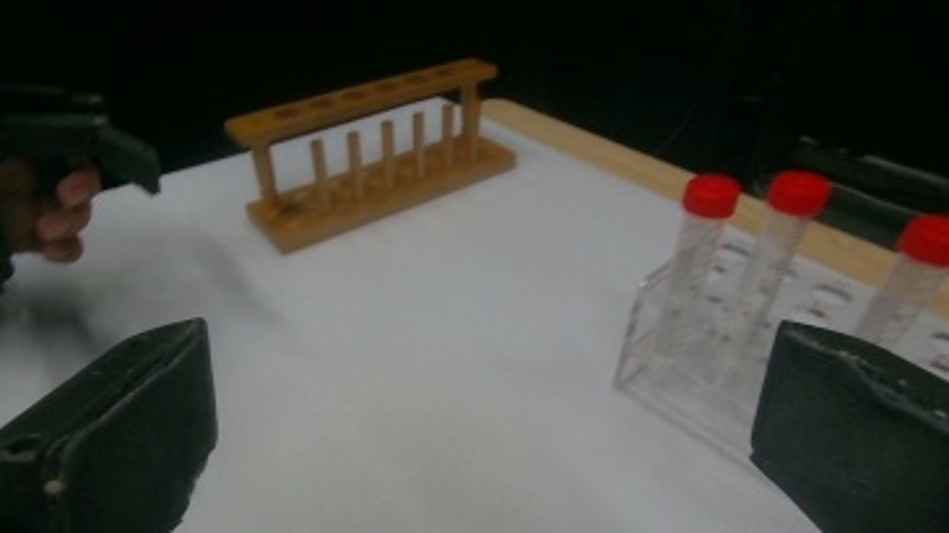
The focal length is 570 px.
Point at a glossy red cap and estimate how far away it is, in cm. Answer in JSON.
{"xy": [937, 240], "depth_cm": 20.0}
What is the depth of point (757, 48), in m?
1.37
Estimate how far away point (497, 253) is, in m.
0.42
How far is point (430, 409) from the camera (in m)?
0.31
